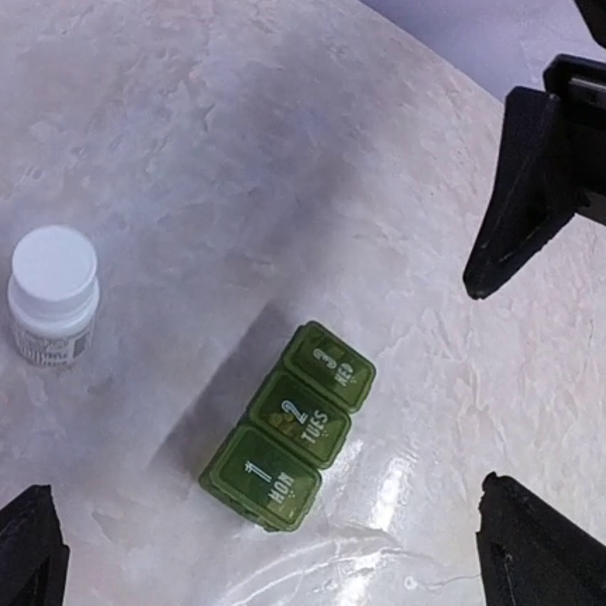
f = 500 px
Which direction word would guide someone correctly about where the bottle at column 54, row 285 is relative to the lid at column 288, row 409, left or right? Left.
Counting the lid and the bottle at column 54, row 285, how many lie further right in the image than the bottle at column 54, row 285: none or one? One.
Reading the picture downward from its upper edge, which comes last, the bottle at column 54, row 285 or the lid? The lid.
